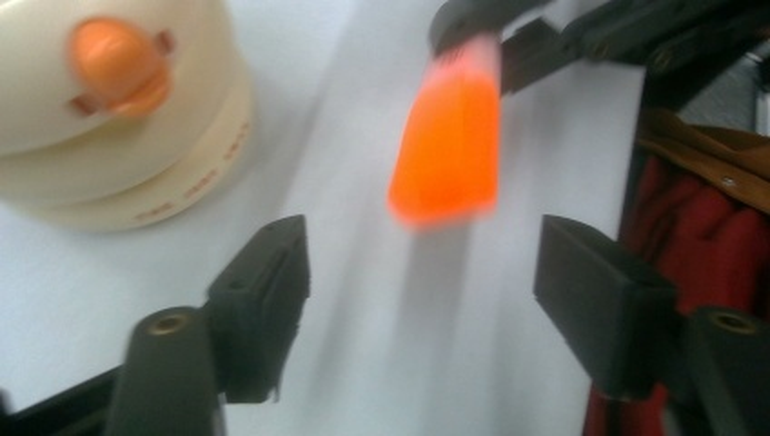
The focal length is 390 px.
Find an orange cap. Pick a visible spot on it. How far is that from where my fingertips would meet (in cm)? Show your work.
Where the fingertips would meet: pixel (421, 240), depth: about 11.2 cm
Orange cap: pixel (118, 60), depth: about 8.1 cm
Forward = object depth - fingertip depth = 8.1 - 11.2 = -3.1 cm
Right of the fingertips: about -6.5 cm
Down from the fingertips: about -3.9 cm
Distance = sqrt(forward^2 + right^2 + down^2) = sqrt((-3.1)^2 + (-6.5)^2 + (-3.9)^2) = 8.2 cm
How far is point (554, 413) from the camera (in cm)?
16.1
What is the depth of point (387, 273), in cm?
16.6
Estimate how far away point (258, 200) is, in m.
0.17
